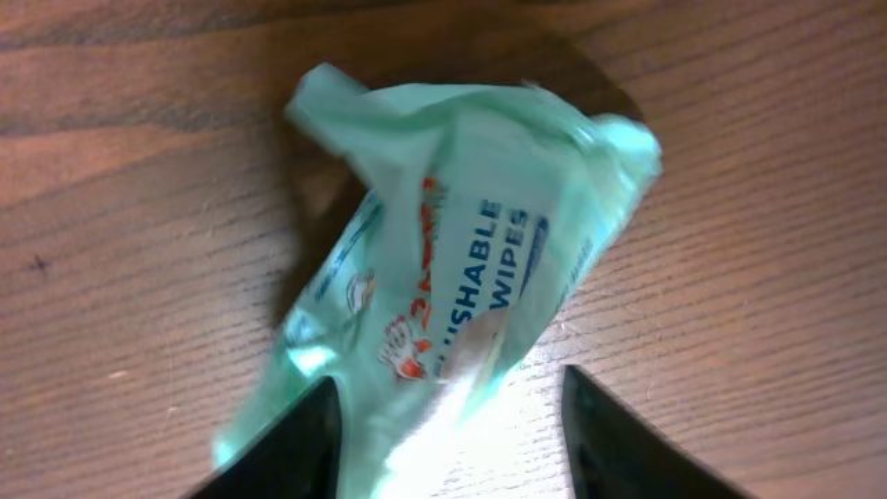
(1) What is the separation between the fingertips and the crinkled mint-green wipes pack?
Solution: That's about 5.0cm.
